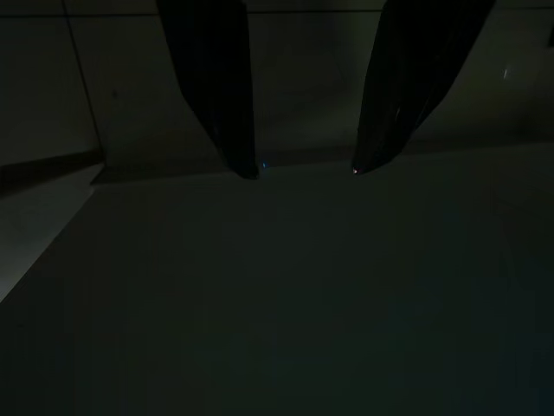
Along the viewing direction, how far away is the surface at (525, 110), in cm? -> about 82.6 cm
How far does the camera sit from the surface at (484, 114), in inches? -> about 32.1 in
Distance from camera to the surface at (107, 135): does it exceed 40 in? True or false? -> false
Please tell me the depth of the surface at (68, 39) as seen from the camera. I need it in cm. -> about 59.3 cm
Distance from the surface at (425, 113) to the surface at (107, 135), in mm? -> about 713 mm
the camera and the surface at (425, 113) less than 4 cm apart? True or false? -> false
